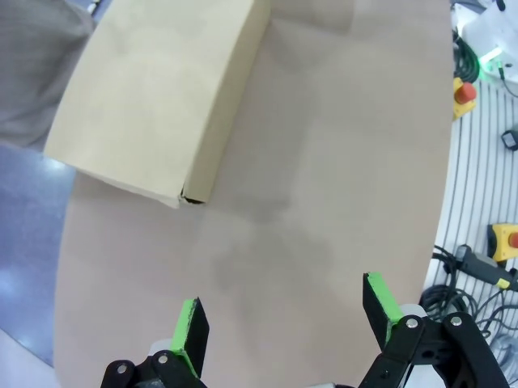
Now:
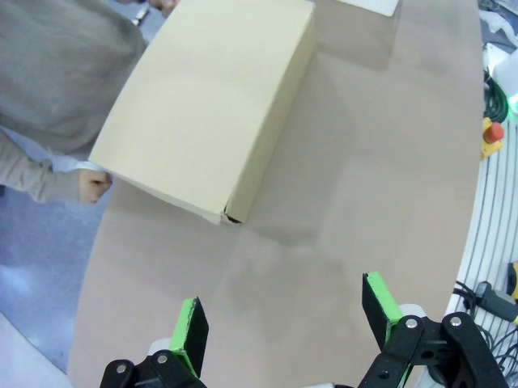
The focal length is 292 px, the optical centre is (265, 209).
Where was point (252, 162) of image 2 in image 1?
[208, 140]
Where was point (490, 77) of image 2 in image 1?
[459, 37]
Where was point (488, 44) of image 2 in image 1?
[456, 5]
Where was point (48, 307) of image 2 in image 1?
[33, 306]
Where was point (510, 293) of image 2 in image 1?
[491, 256]
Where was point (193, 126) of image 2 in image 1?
[143, 108]
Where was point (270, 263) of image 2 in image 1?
[239, 241]
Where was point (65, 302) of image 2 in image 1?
[48, 299]
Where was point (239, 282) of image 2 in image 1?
[209, 264]
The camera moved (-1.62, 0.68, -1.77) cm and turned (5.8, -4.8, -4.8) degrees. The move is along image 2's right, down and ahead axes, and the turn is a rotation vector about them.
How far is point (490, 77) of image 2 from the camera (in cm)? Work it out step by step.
Same point in image 1: (459, 37)
Lens distortion: too large to triangulate
Depth by eye ≈ 52.4 cm
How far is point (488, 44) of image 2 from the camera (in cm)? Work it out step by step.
Same point in image 1: (456, 5)
Lens distortion: too large to triangulate
Depth by eye ≈ 53.9 cm
